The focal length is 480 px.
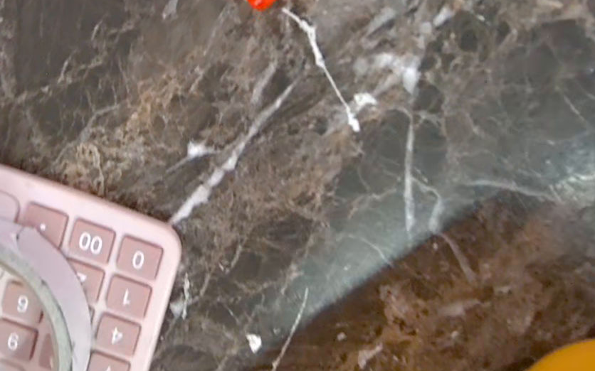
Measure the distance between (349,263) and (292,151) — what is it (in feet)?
0.174

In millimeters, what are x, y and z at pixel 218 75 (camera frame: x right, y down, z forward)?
(-34, -43, 194)

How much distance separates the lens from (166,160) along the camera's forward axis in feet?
0.652

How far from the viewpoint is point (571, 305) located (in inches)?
9.47

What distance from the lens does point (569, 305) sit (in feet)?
0.788

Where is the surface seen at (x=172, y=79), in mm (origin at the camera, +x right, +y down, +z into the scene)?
(-53, -42, 191)

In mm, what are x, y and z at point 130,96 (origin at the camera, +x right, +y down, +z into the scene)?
(-71, -35, 189)

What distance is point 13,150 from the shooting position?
0.605 feet

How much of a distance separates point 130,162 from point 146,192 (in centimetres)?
1.4

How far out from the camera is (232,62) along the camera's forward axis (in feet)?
0.637

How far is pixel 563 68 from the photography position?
0.707 ft

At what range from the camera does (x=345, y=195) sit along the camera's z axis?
21.5 centimetres

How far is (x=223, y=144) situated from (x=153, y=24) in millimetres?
55

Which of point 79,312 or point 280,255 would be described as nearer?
point 79,312

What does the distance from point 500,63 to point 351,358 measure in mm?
133

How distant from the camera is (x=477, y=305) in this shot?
235 mm

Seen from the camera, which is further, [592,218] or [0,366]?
[592,218]

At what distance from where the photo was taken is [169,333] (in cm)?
21.8

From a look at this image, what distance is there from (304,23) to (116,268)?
121 millimetres

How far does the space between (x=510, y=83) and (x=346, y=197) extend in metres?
0.076
